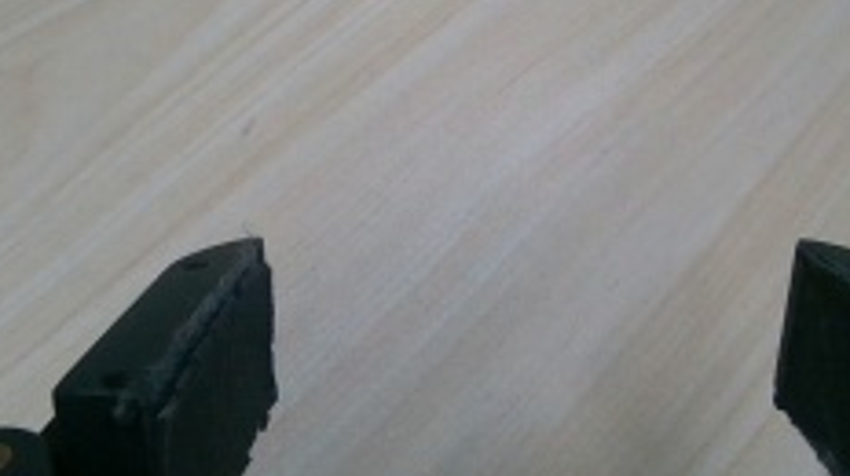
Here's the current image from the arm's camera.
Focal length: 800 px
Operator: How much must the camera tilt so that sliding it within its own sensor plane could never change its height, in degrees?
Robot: 31 degrees
